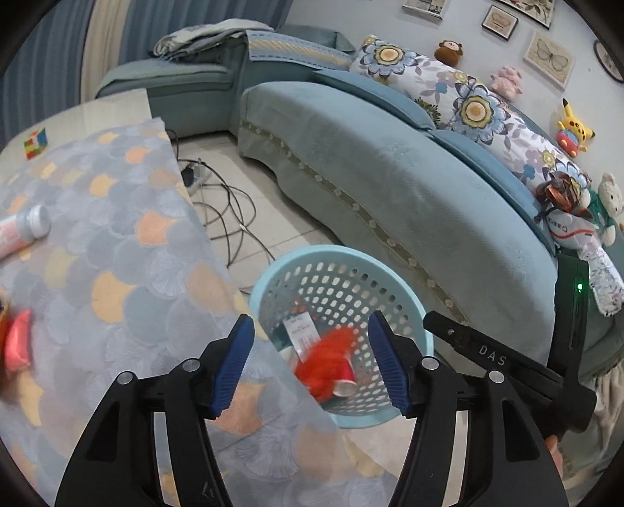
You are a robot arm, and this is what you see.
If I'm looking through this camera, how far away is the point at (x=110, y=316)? Around 0.145 m
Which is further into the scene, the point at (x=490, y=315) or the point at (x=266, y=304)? The point at (x=490, y=315)
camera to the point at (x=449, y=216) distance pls Around 0.512 m
